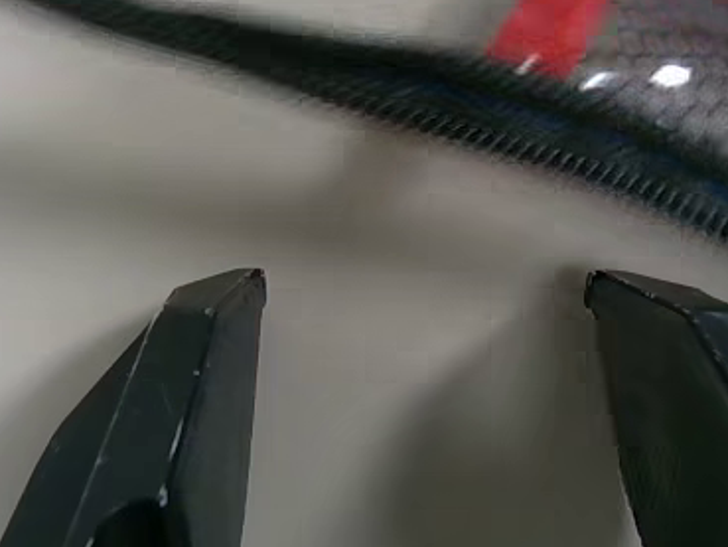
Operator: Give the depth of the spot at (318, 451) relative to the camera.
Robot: 9.6 centimeters
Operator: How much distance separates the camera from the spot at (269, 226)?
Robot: 10.8 centimeters
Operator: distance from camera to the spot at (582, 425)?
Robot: 9.8 centimeters
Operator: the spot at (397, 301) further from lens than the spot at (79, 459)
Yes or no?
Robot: Yes
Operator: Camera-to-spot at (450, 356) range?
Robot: 10.3 centimeters
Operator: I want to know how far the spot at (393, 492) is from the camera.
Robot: 9.4 centimeters
